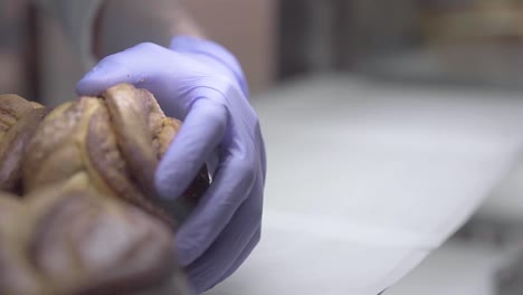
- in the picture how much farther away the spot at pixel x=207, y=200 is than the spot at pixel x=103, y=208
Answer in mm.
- Something like 131 millimeters.
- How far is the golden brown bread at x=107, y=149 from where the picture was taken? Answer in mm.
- Depth: 632 millimeters.
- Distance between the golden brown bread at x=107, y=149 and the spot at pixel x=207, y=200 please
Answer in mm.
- Straight line: 89 millimeters.
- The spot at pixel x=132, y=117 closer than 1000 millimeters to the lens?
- Yes
